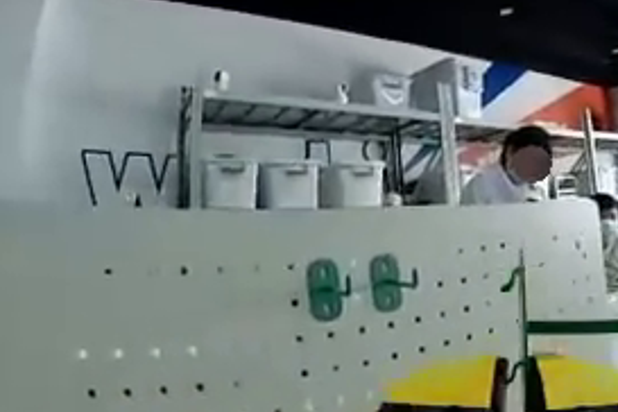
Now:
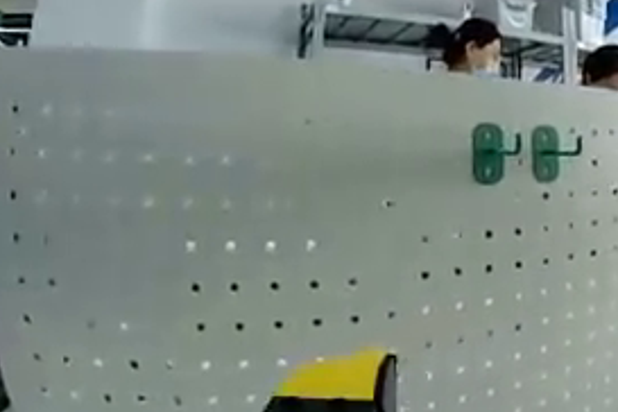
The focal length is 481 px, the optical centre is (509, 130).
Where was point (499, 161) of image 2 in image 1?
[338, 297]
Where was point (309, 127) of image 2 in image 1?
[148, 279]
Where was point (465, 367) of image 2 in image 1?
out of view
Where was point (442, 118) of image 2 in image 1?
[276, 261]
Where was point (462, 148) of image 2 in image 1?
[300, 288]
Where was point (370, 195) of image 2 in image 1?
[214, 342]
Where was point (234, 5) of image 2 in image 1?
[117, 87]
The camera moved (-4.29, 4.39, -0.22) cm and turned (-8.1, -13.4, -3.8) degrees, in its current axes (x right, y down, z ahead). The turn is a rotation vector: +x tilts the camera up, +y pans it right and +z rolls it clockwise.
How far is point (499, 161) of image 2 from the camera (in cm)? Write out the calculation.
In image 1: (338, 297)
Lens distortion: too large to triangulate
Depth by eye ~ 34.9 cm
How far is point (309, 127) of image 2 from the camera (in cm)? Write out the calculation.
In image 1: (148, 279)
Lens distortion: too large to triangulate
Depth by eye ~ 27.8 cm
